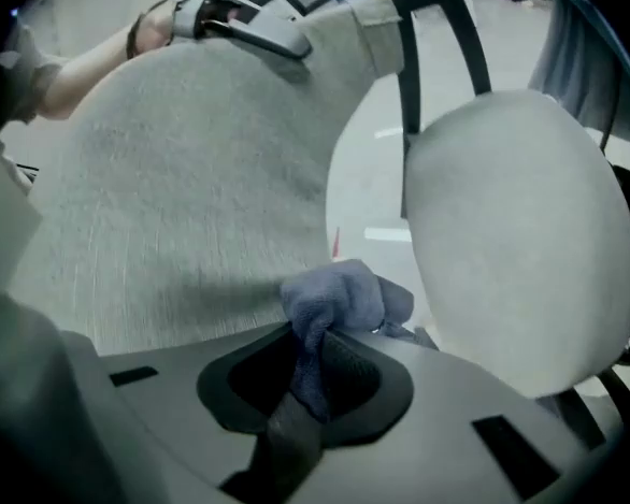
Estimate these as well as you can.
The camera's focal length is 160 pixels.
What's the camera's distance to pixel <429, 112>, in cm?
Close to 56.3 centimetres.

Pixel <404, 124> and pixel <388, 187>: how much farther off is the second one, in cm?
Something like 43.8 centimetres.

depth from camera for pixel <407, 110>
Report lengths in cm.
Close to 21.2 centimetres.

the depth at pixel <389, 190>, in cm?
Around 67.6 centimetres.

